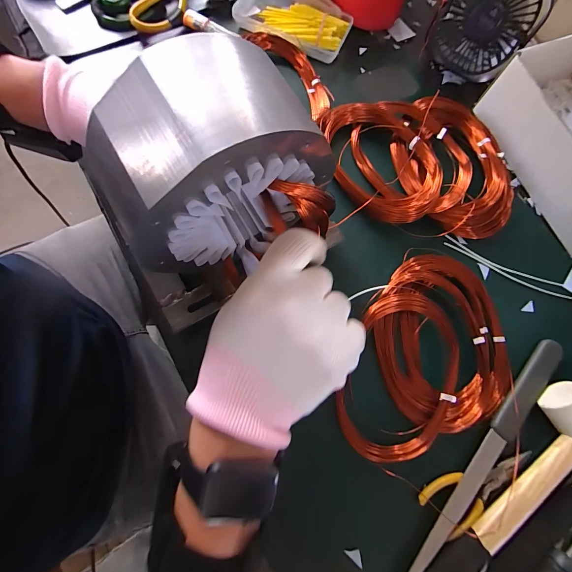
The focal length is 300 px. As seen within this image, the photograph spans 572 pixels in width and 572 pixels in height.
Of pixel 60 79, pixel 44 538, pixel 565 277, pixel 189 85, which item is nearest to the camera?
pixel 189 85

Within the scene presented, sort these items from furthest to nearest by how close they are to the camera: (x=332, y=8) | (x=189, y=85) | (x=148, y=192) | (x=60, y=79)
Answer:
1. (x=332, y=8)
2. (x=60, y=79)
3. (x=189, y=85)
4. (x=148, y=192)

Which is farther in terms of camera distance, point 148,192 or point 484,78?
point 484,78

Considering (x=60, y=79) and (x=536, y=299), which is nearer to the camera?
(x=60, y=79)

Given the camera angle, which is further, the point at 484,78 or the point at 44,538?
the point at 484,78

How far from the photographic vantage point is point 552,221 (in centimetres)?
37.2

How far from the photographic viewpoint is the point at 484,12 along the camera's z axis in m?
0.370

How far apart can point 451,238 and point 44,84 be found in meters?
0.433

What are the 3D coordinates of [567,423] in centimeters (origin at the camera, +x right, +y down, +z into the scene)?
(26.6, 12.9, 28.5)

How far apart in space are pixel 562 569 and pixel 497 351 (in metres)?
0.187

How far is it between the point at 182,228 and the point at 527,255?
1.295 ft

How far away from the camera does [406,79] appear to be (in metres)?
0.421

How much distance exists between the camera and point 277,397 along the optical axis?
179 millimetres

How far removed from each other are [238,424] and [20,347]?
0.236 meters

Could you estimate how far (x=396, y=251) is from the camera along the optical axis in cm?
35.7

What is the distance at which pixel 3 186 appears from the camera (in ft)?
4.117

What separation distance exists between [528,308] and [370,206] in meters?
0.215

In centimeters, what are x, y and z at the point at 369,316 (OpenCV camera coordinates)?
(8.8, 3.2, 31.6)

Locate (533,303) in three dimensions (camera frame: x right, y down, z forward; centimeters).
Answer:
(28.5, 2.1, 34.7)

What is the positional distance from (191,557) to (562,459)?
0.327 metres

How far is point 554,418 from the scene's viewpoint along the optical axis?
29.4 centimetres

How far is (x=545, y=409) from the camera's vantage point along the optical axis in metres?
0.295

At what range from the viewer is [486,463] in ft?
0.950
